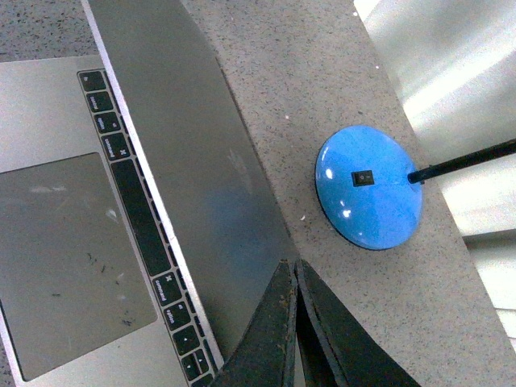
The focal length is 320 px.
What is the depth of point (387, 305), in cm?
32.4
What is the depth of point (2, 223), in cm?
21.1
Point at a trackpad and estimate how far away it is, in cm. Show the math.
Pixel: (74, 294)
Opposite edges: (28, 168), (91, 350)
Apparent span = sqrt((91 - 28)**2 + (350 - 168)**2) = 193 px
Real span ~ 13.4 cm
Depth = focal length * real span / apparent span = 320 * 13.4 / 193 = 22.2 cm
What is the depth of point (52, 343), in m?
0.205
